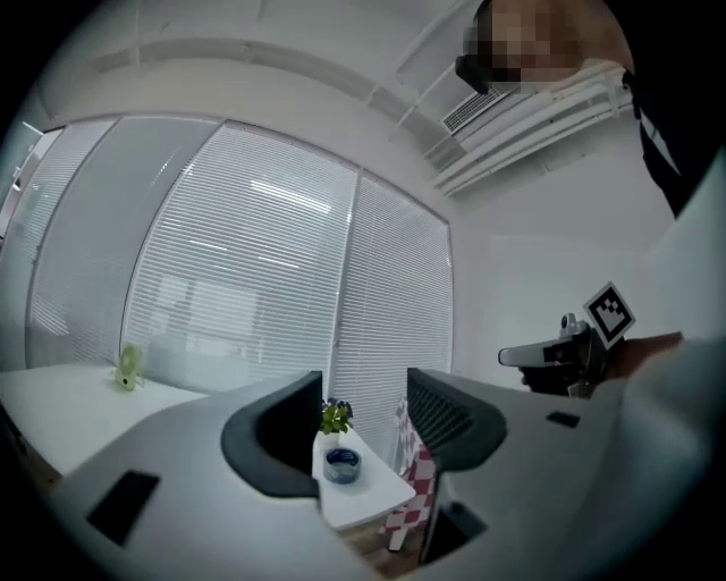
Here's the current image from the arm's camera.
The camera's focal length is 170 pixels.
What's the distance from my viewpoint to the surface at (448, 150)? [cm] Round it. It's roughly 146 centimetres from the lens.
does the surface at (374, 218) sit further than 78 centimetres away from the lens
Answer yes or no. yes
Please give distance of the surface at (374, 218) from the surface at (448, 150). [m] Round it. 1.40 metres or so.
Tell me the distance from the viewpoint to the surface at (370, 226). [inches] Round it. Close to 43 inches.
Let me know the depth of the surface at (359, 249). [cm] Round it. That's 103 centimetres.
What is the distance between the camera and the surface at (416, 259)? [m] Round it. 1.28 metres, roughly.
